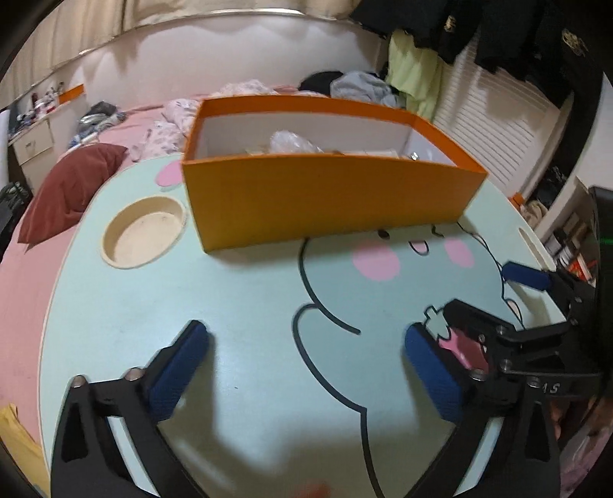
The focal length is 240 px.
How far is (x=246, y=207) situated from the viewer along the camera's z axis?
12.6 cm

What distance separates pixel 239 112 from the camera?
0.602ft

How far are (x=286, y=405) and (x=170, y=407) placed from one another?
5.2 centimetres

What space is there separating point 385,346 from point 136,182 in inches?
10.12

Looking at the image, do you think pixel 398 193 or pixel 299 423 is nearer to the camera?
pixel 299 423

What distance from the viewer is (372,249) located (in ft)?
0.539

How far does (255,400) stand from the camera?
0.093 metres

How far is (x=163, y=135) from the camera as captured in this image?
597mm

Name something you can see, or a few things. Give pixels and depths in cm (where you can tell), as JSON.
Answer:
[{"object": "dark red pillow", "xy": [73, 188]}, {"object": "crinkled clear plastic bag", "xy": [291, 144]}, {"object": "orange box", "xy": [326, 195], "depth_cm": 13.4}, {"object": "cartoon-printed table", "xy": [249, 307], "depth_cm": 12.4}]

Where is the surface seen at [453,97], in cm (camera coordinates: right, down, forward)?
(63.6, -68.0, 68.1)

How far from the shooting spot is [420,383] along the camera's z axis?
0.340ft

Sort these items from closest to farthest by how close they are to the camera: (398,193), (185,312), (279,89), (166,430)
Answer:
(166,430) → (185,312) → (398,193) → (279,89)

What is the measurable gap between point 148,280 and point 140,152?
81.8 centimetres

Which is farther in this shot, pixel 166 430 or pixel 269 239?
pixel 269 239

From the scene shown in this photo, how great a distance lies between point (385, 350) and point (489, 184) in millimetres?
383

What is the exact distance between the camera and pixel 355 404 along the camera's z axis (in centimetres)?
9.6

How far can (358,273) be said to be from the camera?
0.488 ft

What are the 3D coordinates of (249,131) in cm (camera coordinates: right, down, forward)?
(-5.3, -12.1, 20.1)
